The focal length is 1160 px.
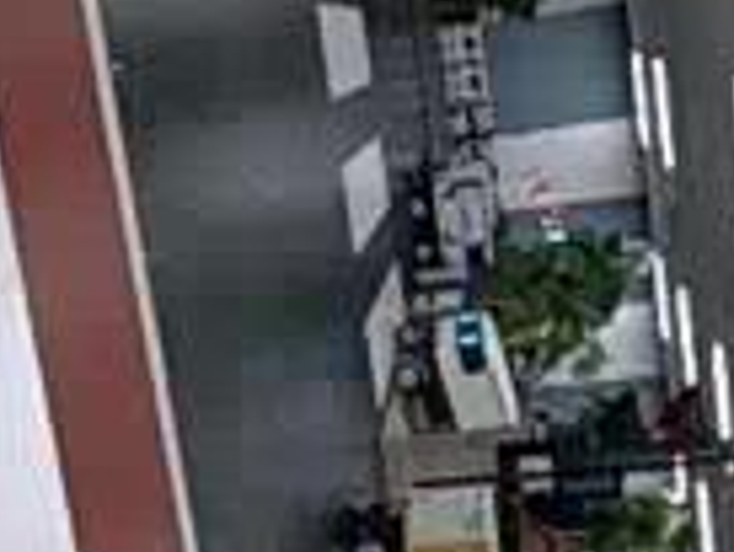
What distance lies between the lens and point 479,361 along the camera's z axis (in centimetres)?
760.1

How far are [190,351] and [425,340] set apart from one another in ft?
15.131

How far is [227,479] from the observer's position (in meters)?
3.791

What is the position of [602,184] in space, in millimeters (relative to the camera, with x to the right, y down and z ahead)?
(2754, -1074, 13635)

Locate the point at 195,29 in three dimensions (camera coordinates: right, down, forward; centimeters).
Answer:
(-59.8, -86.0, 401.5)

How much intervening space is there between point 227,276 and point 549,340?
557.8 centimetres

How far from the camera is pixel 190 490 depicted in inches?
134.33

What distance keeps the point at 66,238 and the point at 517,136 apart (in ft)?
37.019

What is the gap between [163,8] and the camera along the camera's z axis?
366.5 cm

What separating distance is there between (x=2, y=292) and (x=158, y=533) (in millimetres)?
2715

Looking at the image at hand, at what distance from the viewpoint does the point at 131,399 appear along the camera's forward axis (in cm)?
300.8

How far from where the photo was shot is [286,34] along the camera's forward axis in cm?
555.8

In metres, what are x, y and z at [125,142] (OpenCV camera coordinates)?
(-0.667, -0.372, 3.195)

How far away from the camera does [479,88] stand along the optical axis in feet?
44.892

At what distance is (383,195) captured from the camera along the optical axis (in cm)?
824.4

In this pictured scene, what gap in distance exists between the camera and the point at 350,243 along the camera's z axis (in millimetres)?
6702

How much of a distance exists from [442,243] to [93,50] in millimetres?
6916
